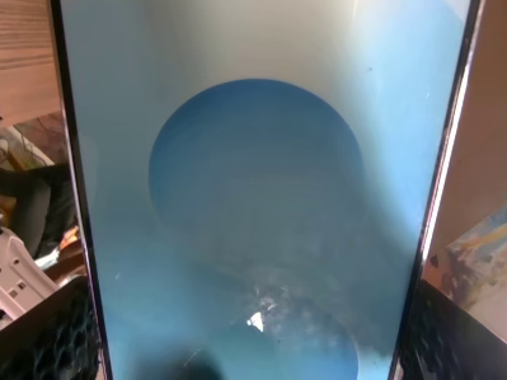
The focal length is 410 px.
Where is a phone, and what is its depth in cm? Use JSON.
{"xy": [266, 41], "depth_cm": 7.1}
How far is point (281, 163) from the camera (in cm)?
7.9
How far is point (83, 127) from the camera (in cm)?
7.9
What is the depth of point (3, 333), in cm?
6.5
